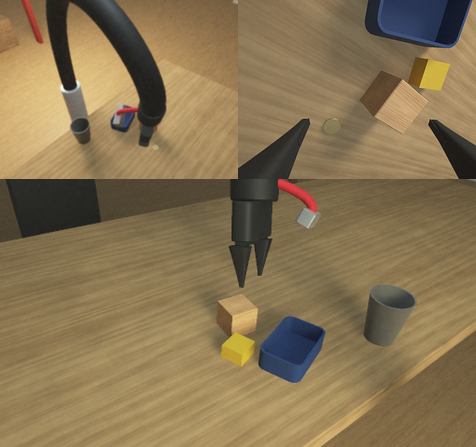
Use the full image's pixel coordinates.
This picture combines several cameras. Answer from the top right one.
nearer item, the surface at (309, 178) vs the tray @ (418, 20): The tray @ (418, 20).
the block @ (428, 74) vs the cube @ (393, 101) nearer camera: The cube.
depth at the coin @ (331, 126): 175 mm.
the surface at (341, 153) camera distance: 195 mm.
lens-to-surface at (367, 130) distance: 197 mm.
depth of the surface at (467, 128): 267 mm.
